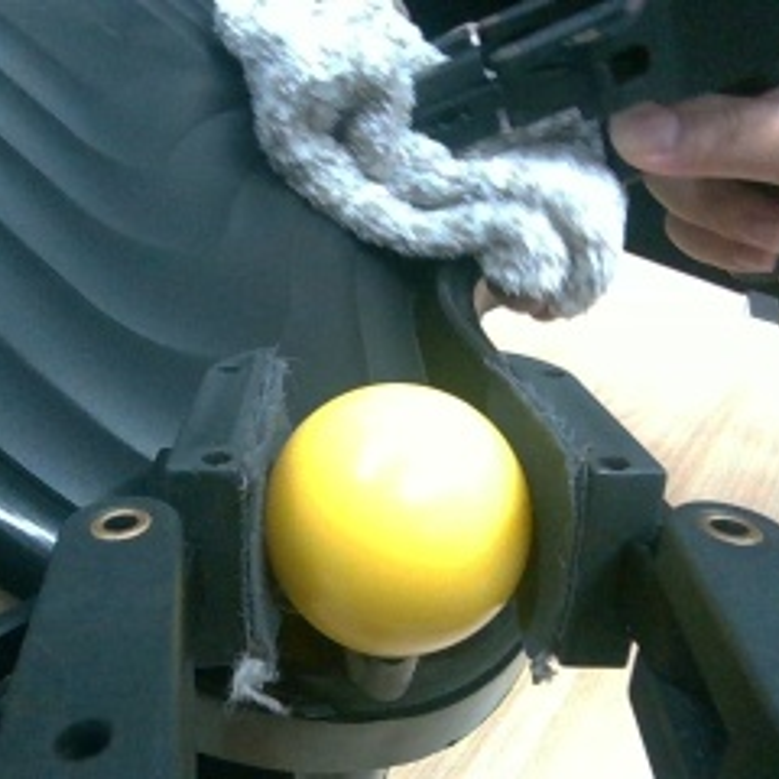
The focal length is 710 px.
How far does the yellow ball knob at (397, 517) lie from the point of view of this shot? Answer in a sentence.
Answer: The camera is separated from the yellow ball knob at (397, 517) by 8.0 centimetres.
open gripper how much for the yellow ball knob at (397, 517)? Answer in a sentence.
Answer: For the yellow ball knob at (397, 517), the width is 3.4 centimetres.
